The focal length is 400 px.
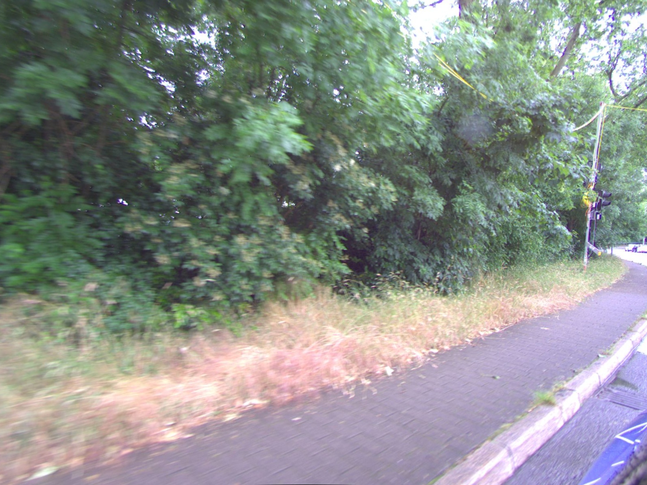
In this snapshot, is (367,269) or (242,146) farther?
(367,269)

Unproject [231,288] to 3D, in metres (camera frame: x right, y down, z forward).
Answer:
(-1.02, 0.49, 4.38)

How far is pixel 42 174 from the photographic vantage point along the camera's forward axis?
3.66 meters

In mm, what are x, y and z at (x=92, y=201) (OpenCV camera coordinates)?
(-2407, -418, 4084)

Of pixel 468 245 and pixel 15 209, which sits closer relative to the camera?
pixel 15 209

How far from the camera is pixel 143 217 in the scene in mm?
3969

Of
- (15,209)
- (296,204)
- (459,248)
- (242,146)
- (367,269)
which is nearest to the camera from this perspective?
(242,146)

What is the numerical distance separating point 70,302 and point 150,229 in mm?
966

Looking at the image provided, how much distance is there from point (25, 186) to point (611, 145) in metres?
17.5

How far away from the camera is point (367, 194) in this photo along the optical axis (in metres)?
5.79

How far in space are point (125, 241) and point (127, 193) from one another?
1.78 feet

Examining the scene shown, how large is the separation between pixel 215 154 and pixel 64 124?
1712mm

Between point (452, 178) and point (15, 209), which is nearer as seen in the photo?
point (15, 209)

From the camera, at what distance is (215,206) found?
441 cm

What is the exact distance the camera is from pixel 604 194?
46.3 feet

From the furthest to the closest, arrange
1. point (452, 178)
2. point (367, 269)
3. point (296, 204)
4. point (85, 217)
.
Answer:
point (452, 178)
point (367, 269)
point (296, 204)
point (85, 217)

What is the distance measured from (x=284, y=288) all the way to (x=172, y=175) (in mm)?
2532

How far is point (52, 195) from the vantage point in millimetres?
3719

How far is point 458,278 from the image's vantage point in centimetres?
876

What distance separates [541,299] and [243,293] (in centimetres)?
665

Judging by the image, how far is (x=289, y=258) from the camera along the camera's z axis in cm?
491

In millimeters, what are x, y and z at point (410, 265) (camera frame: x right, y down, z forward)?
(1652, 429, 7759)

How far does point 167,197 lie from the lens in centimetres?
413
